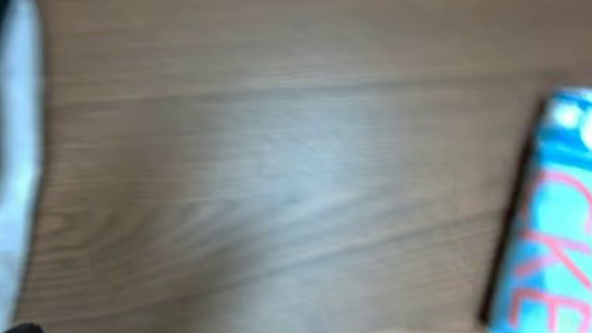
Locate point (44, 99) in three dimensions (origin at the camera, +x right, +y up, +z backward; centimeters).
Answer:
(-20.1, 5.3, -35.6)

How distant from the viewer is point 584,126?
396 millimetres

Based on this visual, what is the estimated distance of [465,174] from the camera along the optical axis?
0.409 m

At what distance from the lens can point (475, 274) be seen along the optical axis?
0.403 metres

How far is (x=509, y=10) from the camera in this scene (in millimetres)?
428

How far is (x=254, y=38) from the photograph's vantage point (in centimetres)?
38.8

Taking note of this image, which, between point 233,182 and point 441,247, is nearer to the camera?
point 233,182

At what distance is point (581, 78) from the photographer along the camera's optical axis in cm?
43.4

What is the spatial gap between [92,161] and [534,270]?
0.367 m

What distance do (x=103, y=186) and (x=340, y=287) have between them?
0.691 ft

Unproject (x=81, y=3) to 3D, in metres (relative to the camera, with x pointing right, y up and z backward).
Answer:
(-0.175, 0.132, -0.367)

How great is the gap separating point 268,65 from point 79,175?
0.584 feet

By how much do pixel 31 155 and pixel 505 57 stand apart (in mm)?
397

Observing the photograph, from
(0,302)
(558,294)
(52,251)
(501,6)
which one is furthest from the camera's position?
(501,6)

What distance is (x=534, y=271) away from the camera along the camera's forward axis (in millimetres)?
375

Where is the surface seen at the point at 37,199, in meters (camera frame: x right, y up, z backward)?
(-0.205, -0.026, -0.349)

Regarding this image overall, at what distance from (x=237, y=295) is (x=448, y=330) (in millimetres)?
185

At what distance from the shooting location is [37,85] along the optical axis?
325 millimetres

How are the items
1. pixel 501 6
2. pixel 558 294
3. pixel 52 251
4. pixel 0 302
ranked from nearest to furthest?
pixel 0 302, pixel 52 251, pixel 558 294, pixel 501 6

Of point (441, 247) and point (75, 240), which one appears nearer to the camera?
point (75, 240)

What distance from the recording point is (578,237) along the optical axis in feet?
1.232

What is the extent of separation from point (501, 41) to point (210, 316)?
0.349m
